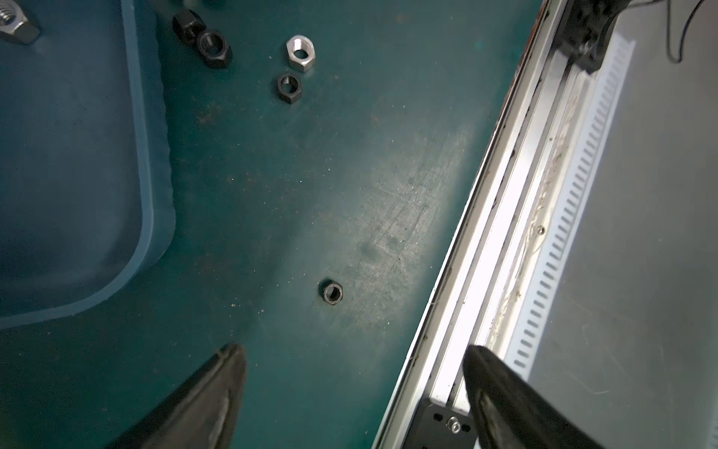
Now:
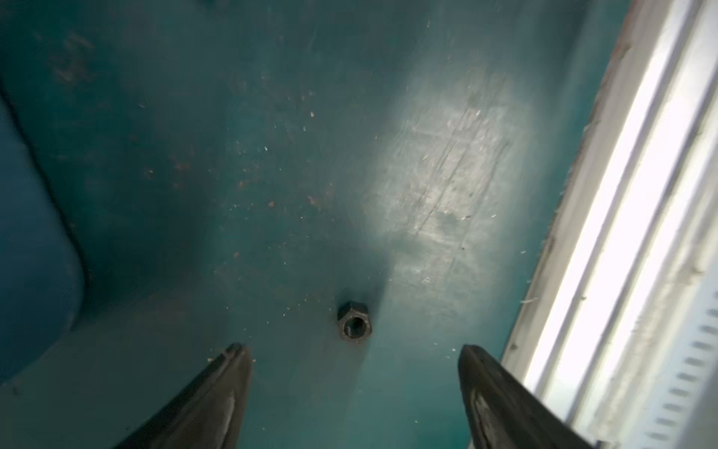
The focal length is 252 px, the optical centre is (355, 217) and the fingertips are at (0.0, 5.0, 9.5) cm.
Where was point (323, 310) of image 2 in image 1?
[314, 283]
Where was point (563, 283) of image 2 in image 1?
[452, 293]
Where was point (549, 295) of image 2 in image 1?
[444, 300]
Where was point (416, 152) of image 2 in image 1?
[379, 200]
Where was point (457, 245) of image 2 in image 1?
[396, 256]
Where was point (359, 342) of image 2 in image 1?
[334, 304]
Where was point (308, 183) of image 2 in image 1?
[320, 205]
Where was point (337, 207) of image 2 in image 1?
[333, 221]
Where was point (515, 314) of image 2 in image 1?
[425, 310]
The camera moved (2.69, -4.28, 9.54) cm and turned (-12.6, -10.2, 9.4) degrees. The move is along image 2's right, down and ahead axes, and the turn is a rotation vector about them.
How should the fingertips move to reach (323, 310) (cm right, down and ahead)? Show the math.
Match in image 1: (314, 283)
Lens distortion: small
Corrected for the turn = (314, 283) rotated by (12.6, 10.2, -9.4) degrees = (366, 228)
Parallax in y = 228 − 310 = -82 px
Pixels from centre = 228 − 217 = 11 px
Depth = (focal length × move down − pixels from centre × move ahead) / parallax = (252 × (-4.28) − 11 × 9.54) / (-82) = (-1078.56 − 104.94) / (-82) = -1183.5 / (-82) = 14.4 cm
Right of the camera ≈ -1.8 cm
Down from the camera ≈ 5.0 cm
Offset = (right, down, depth) − fingertips = (-1.8, 5.0, 14.4) − (0.0, 5.0, 9.5) = (-1.8, 0.0, 4.9) cm
If I closed now, would that point be between the fingertips? no
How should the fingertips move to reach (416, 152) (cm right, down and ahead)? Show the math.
Match in image 1: (379, 200)
Lens distortion: small, but non-square pixels can throw off triangulation
Depth ≈ 13.1 cm
Right of the camera ≈ 3.2 cm
Down from the camera ≈ -3.2 cm
Offset = (right, down, depth) − fingertips = (3.2, -3.2, 13.1) − (0.0, 5.0, 9.5) = (3.2, -8.2, 3.6) cm
If I closed now, would that point be between the fingertips? no
